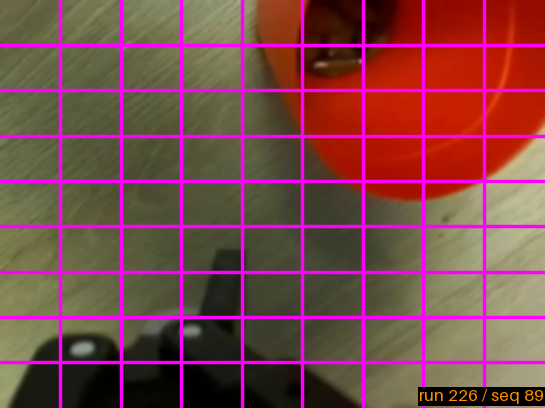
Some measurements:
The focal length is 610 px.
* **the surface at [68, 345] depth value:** 4.2 inches
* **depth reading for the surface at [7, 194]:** 11.3 inches
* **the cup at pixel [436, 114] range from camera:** 8.3 inches
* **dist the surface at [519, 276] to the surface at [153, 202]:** 8.7 inches
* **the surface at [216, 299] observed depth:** 5.1 inches
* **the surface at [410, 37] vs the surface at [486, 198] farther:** the surface at [486, 198]
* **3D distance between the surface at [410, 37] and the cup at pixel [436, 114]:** 1.9 inches
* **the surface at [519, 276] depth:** 14.5 inches
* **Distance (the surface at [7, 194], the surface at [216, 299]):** 7.6 inches
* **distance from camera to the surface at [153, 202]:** 11.9 inches
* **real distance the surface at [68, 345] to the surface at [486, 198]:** 11.1 inches
